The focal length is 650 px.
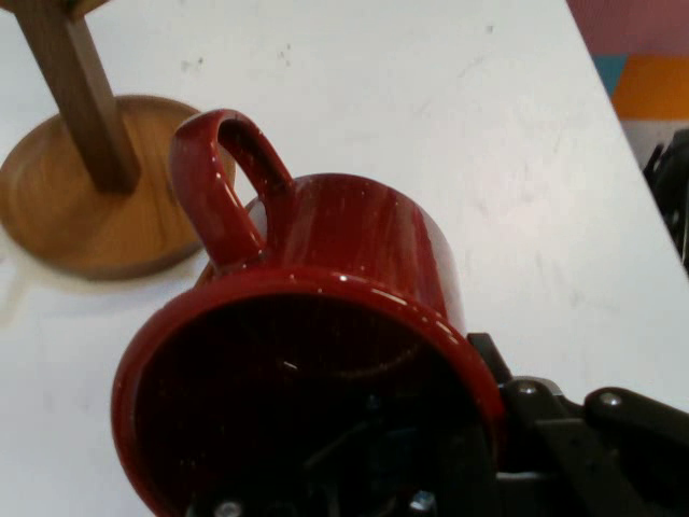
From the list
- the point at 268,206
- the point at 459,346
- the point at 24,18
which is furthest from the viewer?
the point at 24,18

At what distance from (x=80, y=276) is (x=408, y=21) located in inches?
12.77

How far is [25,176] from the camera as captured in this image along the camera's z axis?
39.7cm

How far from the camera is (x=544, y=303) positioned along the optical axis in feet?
1.227

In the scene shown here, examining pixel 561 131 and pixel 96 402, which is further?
pixel 561 131

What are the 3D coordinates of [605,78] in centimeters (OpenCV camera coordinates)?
(45.7, -31.7, 115.4)

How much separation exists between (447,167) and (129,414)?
0.331 metres

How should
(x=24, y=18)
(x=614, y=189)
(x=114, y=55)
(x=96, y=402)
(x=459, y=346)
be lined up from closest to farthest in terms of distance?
(x=459, y=346) → (x=24, y=18) → (x=96, y=402) → (x=614, y=189) → (x=114, y=55)

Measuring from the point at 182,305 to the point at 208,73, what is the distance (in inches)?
15.95

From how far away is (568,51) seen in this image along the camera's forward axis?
50.6 centimetres

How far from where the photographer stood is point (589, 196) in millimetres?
420

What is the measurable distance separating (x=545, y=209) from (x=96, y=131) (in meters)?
0.271

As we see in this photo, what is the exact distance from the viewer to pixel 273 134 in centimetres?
45.9

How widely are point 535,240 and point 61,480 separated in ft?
0.960

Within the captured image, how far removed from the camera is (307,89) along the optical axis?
1.591ft

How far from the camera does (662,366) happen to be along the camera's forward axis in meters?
0.349

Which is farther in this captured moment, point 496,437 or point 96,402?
point 96,402

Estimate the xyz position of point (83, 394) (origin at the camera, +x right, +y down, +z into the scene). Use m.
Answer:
(-0.138, 0.072, 0.347)

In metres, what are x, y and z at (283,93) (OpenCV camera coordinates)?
(-0.045, -0.123, 0.484)

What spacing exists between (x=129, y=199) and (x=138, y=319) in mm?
79

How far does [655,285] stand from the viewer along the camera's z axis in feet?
1.243

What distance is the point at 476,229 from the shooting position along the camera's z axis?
40.6 cm

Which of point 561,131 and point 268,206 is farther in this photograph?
point 561,131
